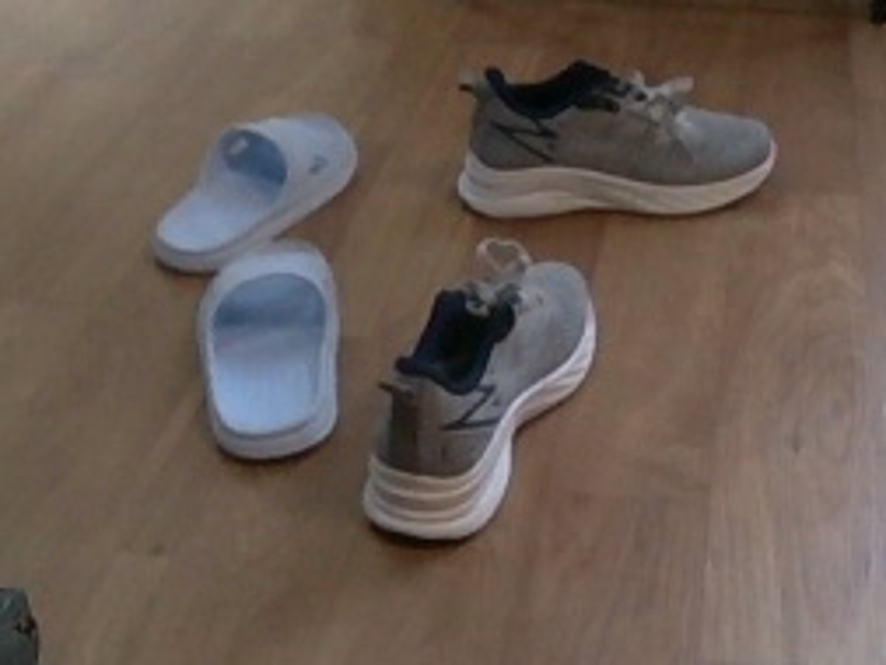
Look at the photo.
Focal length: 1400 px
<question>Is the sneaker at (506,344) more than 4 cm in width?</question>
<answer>Yes</answer>
